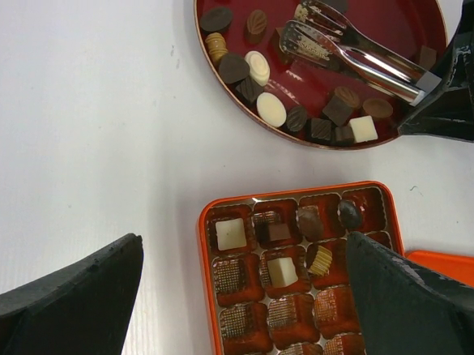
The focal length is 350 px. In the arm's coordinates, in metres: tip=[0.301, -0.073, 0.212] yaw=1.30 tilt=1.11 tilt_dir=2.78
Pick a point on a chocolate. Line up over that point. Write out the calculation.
Chocolate: pixel (271, 109)
Where the gripper would land: (211, 256)
Error right in the picture ≈ 0.060 m
Error up in the picture ≈ 0.151 m
Picture right, in the arm's axes = (cos(yaw), sin(yaw)) = (cos(1.30), sin(1.30)) = (0.267, 0.964)
Picture up, in the arm's axes = (-sin(yaw), cos(yaw)) = (-0.964, 0.267)
Move = error right * picture right + error up * picture up = 0.060 * (0.267, 0.964) + 0.151 * (-0.964, 0.267) = (-0.130, 0.098) m
Target = tip + move = (0.301, -0.073) + (-0.130, 0.098) = (0.171, 0.025) m
Distance to move = sqrt((-0.130)^2 + 0.098^2) = 0.163 m
Lined up to begin with (within 0.02 m)? 0.163 >= 0.02, so no
